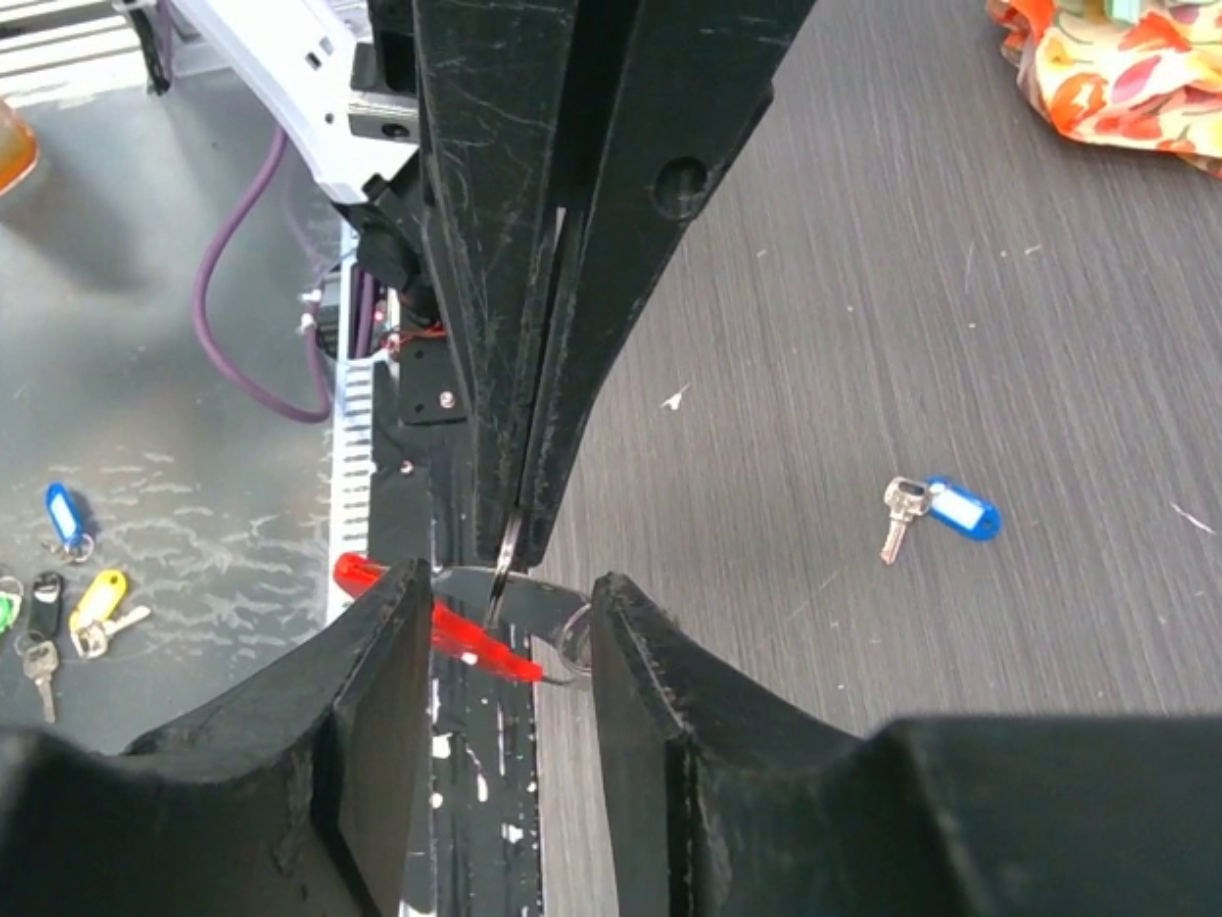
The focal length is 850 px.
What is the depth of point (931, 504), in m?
0.487
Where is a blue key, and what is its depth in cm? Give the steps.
Position in the image: (964, 510)
Edges: (928, 490), (997, 531)
Apparent span = sqrt((997 - 928)^2 + (531 - 490)^2) = 80 px
True span: about 4.3 cm
Distance from the camera = focal length * true span / apparent span = 850 * 4.3 / 80 = 45.7 cm
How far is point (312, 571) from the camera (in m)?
0.543
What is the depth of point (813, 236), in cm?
56.1
